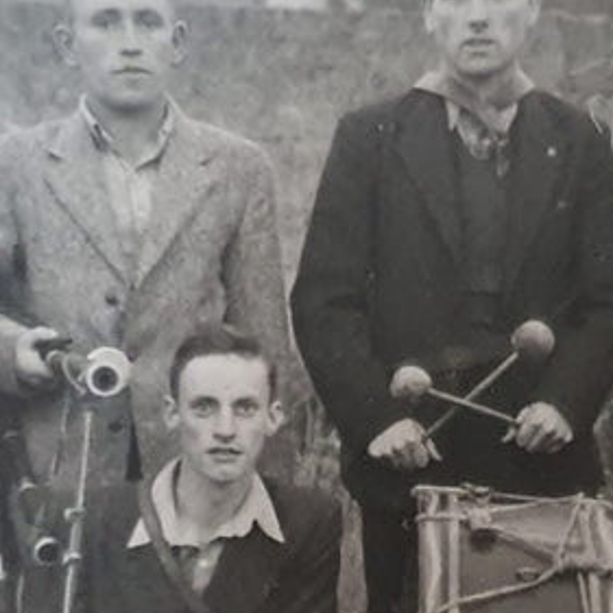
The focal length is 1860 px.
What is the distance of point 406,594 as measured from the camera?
10.3ft

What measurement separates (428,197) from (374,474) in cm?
49

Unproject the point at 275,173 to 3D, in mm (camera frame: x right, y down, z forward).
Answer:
(-54, -236, 3321)

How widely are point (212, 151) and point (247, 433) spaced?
1.70 feet

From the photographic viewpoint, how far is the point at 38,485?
3.18m

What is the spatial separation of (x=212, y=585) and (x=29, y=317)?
57 centimetres

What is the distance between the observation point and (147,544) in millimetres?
3089

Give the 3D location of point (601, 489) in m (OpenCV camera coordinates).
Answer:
(0.52, 0.33, 3.28)

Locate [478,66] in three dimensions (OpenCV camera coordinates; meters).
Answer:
(0.30, -0.41, 3.24)

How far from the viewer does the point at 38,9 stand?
3.21 meters

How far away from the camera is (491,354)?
3229 mm

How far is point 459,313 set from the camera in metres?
3.24

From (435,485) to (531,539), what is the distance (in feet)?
0.78

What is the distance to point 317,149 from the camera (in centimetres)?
336

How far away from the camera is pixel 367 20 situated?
3.27m

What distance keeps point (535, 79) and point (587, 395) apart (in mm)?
594

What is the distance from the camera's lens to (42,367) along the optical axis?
3166mm

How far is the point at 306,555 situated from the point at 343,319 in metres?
0.42
